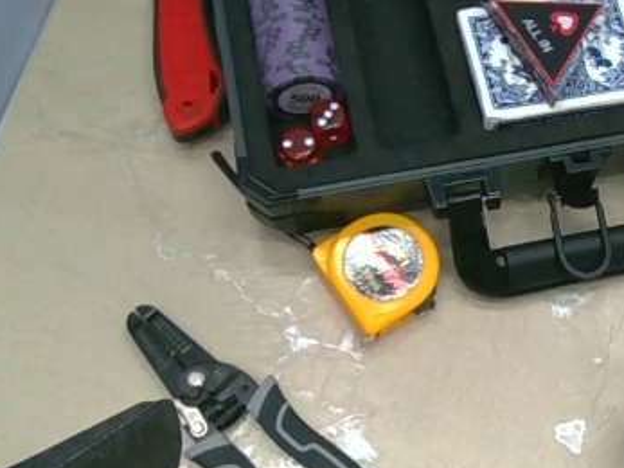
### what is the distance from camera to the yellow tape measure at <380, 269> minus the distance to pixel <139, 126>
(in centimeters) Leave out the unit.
-6.5

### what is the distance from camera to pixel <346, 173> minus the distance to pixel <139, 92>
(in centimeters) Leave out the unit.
-8.8

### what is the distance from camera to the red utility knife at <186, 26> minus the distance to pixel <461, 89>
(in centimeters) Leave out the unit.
6.9

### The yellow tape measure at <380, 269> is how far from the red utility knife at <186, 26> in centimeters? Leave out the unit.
17.9

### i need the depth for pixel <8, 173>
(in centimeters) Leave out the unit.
45.6

